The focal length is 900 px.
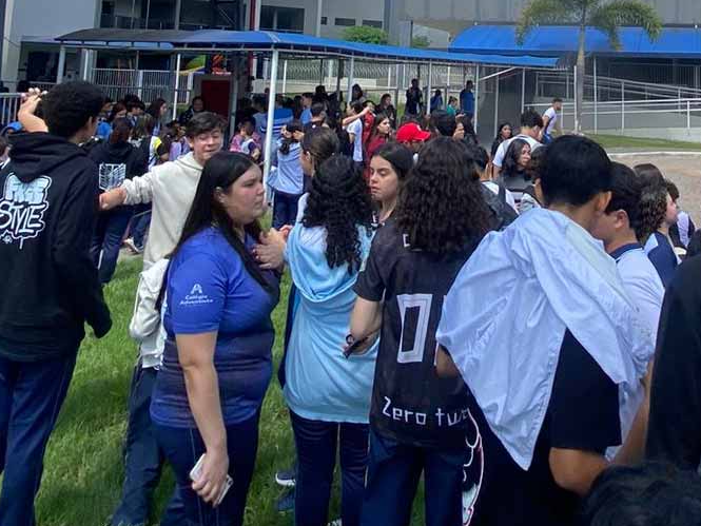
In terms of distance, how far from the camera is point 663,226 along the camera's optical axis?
4165 mm

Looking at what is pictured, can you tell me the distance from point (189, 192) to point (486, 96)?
25.9 meters

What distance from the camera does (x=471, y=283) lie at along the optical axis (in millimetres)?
2320

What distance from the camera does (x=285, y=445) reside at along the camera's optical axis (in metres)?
5.43

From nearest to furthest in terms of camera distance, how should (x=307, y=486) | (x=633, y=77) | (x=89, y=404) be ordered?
(x=307, y=486), (x=89, y=404), (x=633, y=77)

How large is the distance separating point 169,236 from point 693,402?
3623mm

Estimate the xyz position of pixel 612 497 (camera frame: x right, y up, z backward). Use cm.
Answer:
(41, -36, -137)

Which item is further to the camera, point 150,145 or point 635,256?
point 150,145

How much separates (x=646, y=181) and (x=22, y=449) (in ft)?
9.33

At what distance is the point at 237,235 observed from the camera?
3212 mm

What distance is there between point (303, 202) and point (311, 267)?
34 cm

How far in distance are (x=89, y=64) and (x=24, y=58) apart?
679cm

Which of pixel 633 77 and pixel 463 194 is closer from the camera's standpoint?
pixel 463 194

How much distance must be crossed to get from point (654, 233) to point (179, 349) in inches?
83.3

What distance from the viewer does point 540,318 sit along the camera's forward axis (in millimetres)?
2051

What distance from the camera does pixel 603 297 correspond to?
201cm

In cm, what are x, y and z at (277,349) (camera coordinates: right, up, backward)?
(-57, -69, -719)

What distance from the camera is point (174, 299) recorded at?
2987 mm

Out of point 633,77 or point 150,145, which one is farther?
point 633,77

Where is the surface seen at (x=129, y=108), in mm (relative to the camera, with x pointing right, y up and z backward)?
(-3608, 2531, -15097)

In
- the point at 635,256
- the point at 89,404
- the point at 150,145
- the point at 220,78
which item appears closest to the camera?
the point at 635,256

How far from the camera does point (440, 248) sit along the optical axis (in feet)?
10.1

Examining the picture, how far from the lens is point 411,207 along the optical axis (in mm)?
3102
